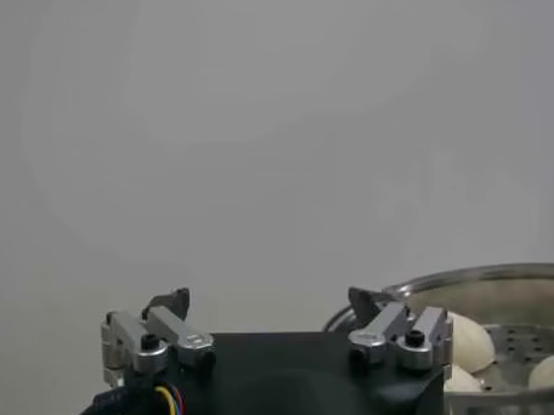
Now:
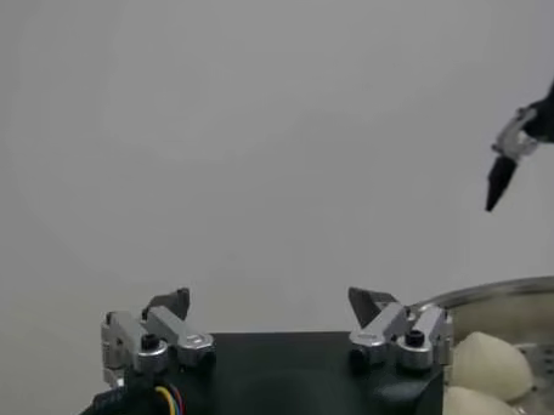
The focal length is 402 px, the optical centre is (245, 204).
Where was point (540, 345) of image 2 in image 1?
[504, 325]
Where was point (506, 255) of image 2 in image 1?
[481, 244]
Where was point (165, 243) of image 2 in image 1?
[159, 220]
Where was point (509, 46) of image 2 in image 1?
[497, 44]
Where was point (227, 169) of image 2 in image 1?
[222, 150]
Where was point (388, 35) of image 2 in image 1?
[383, 27]
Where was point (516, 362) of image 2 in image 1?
[482, 339]
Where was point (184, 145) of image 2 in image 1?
[180, 125]
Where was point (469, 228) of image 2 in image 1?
[449, 217]
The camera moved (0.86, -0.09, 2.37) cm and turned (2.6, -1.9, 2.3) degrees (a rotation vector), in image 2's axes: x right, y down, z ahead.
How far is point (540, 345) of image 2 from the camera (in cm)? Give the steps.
Same point in image 1: (504, 325)
Lens distortion: small
Without the rotation = (504, 325) rotated by (-2.6, 1.9, -2.3) degrees = (533, 337)
Disparity in y = 337 - 345 = -8 px, too small to triangulate
Depth: about 44.8 cm
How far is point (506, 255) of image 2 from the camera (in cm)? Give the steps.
Same point in image 1: (481, 244)
Lens distortion: small
Without the rotation = (481, 244) rotated by (-2.6, 1.9, -2.3) degrees = (502, 253)
Disparity in x = 502 - 506 = -4 px, too small to triangulate
Depth: about 66.5 cm
